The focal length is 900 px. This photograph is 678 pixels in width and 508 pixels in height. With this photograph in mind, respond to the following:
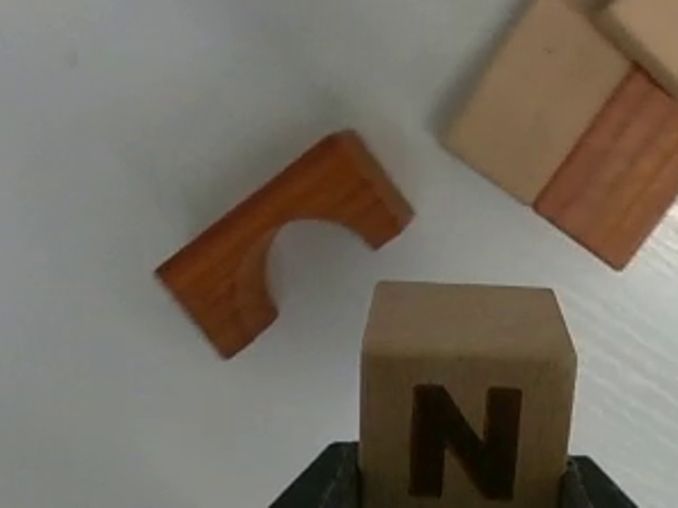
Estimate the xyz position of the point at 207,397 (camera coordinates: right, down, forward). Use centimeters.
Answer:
(-3.9, 4.3, 27.4)

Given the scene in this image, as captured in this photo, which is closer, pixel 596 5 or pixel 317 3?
pixel 596 5

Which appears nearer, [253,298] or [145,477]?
[253,298]

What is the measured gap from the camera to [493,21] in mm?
240

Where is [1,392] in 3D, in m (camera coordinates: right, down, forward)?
(-0.101, 0.043, 0.286)

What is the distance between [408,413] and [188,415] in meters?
0.165

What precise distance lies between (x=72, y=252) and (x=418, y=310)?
163mm

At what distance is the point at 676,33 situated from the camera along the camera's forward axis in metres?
0.191

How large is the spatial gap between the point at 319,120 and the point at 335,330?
5.9 cm

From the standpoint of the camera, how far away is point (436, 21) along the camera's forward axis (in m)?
0.243

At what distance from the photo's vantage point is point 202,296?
0.236m

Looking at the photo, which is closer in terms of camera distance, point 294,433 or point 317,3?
point 317,3

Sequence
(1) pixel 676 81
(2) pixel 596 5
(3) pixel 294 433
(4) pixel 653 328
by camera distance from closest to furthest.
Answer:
(1) pixel 676 81 → (2) pixel 596 5 → (4) pixel 653 328 → (3) pixel 294 433

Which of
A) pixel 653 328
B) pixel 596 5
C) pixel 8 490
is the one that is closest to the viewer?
pixel 596 5

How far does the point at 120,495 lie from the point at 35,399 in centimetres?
3.9

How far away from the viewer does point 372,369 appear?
4.82 inches

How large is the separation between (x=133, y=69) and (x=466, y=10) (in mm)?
91

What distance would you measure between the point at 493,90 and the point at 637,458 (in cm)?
11.5

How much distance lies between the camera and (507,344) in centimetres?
12.0

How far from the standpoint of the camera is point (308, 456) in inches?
10.73

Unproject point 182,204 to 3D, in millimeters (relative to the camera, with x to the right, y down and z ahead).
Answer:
(-43, -13, 265)

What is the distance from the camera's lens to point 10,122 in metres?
0.269

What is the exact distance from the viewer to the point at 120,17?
0.258 metres
